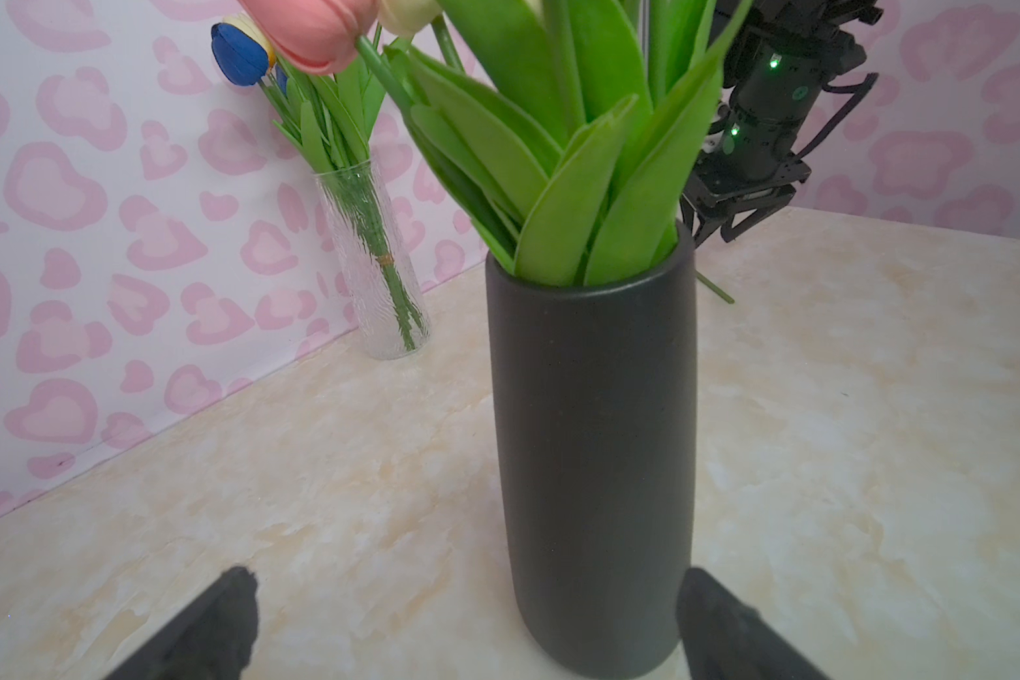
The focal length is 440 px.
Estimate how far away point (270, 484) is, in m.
0.394
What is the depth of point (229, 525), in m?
0.368
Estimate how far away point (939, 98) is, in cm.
49.0
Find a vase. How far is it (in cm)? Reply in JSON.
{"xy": [393, 332], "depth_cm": 49.6}
